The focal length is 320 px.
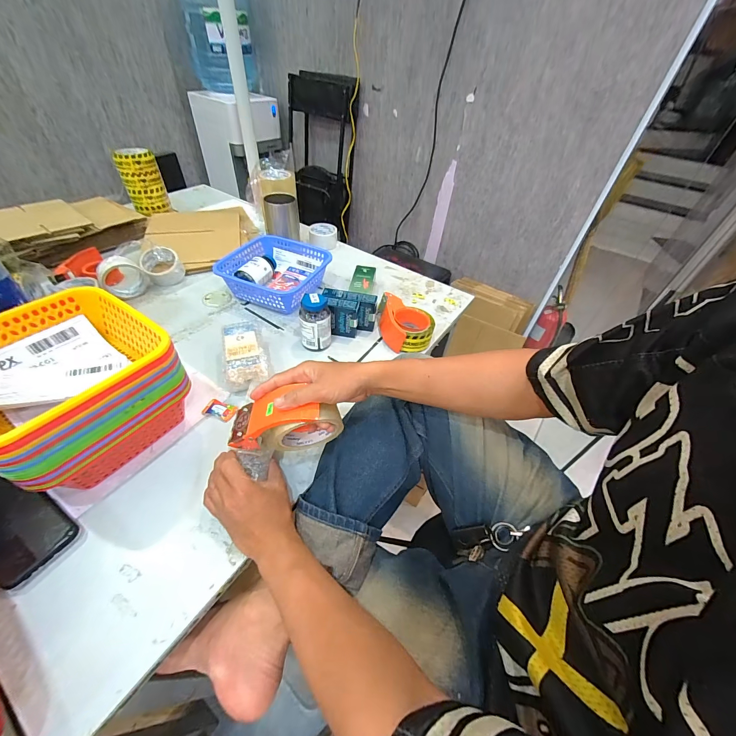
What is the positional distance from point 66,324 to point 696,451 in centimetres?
74.8

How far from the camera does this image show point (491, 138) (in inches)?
48.24

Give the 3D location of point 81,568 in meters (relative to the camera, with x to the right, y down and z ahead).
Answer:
(-0.355, 0.248, 0.397)

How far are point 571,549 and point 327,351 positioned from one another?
1.700 ft

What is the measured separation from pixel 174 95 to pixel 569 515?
7.187 ft

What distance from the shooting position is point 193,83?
146.6 centimetres

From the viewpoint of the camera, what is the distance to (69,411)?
364 millimetres

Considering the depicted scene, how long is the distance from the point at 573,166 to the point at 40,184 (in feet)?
6.79

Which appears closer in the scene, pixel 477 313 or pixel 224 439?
pixel 224 439

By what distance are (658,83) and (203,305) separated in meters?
1.48

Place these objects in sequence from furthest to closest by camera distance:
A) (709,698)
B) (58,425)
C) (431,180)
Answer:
(431,180) → (58,425) → (709,698)

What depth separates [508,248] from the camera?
140.2 centimetres

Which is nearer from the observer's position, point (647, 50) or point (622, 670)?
point (622, 670)

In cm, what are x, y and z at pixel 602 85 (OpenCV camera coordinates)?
(70.6, -85.2, 96.6)

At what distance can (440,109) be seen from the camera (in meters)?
1.25

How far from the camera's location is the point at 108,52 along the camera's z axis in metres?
1.29

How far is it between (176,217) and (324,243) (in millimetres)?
471

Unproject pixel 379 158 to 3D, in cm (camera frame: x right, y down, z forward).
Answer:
(5.2, -97.4, 149.0)

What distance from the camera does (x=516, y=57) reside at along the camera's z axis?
3.529ft

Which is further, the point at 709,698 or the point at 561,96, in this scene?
the point at 561,96

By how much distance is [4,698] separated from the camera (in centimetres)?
32.4

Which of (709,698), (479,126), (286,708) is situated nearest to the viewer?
(709,698)

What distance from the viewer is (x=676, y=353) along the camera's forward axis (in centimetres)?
26.4
